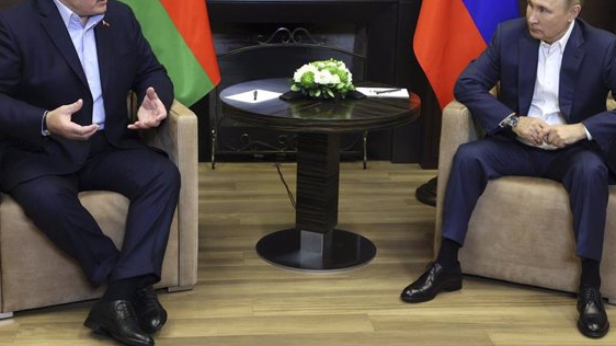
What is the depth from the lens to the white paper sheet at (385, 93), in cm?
343.5
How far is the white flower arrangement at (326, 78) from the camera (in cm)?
325.4
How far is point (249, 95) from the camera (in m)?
3.328
